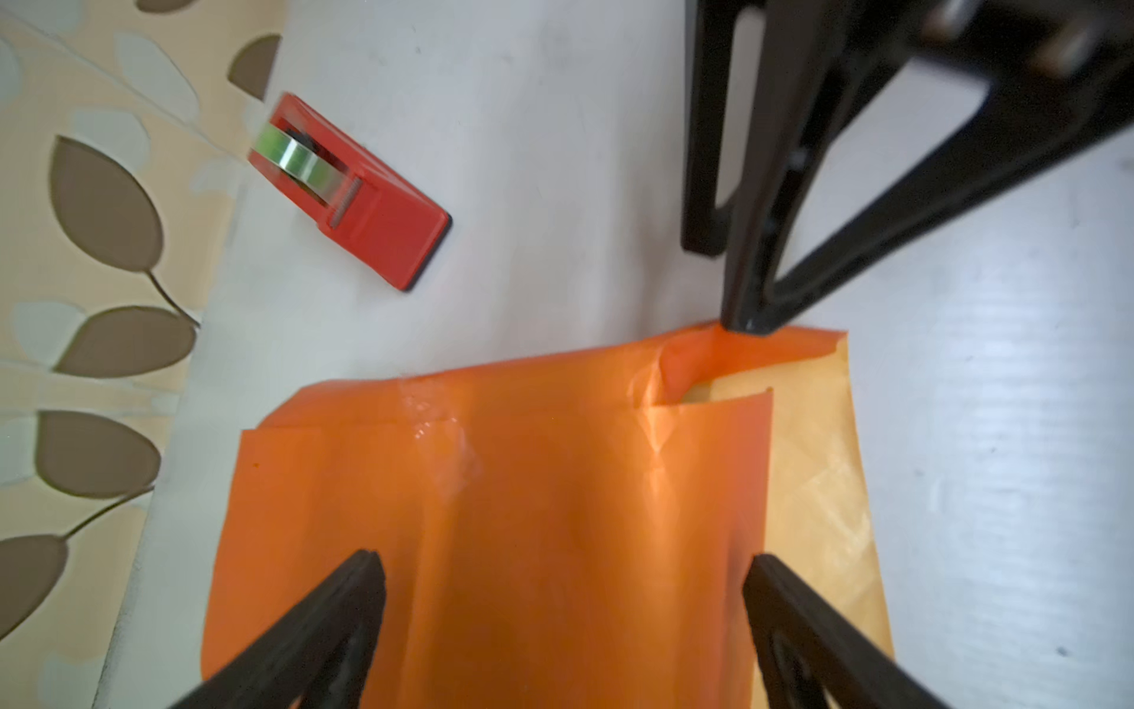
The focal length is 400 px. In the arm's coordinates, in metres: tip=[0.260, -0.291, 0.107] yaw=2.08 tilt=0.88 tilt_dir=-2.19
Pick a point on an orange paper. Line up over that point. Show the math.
Orange paper: at (553, 500)
Going straight down, the gripper lands at: (585, 572)
Offset right in the image ~ -0.010 m
Offset up in the image ~ 0.017 m
Image right, in the arm's axes = (cos(yaw), sin(yaw)) = (cos(2.08), sin(2.08)) = (-0.487, 0.873)
Image up, in the arm's axes = (-sin(yaw), cos(yaw)) = (-0.873, -0.487)
Move = offset right * image right + offset up * image up = -0.010 * (-0.487, 0.873) + 0.017 * (-0.873, -0.487) = (-0.010, -0.017) m
New position = tip + move = (0.260, -0.291) + (-0.010, -0.017) = (0.250, -0.308) m
Length of the move = sqrt((-0.010)**2 + (-0.017)**2) = 0.01972 m
Lined up before the move (within 0.02 m)? 0.01972 < 0.02, so yes
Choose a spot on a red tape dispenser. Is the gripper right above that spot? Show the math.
Red tape dispenser: at (375, 215)
Going straight down, the gripper lands at: (585, 572)
Offset right in the image ~ -0.148 m
Offset up in the image ~ 0.171 m
Image right, in the arm's axes = (cos(yaw), sin(yaw)) = (cos(2.08), sin(2.08)) = (-0.487, 0.873)
Image up, in the arm's axes = (-sin(yaw), cos(yaw)) = (-0.873, -0.487)
Move = offset right * image right + offset up * image up = -0.148 * (-0.487, 0.873) + 0.171 * (-0.873, -0.487) = (-0.077, -0.212) m
New position = tip + move = (0.260, -0.291) + (-0.077, -0.212) = (0.183, -0.503) m
Length of the move = sqrt((-0.077)**2 + (-0.212)**2) = 0.226 m
Lined up (within 0.02 m)? 0.226 >= 0.02, so no
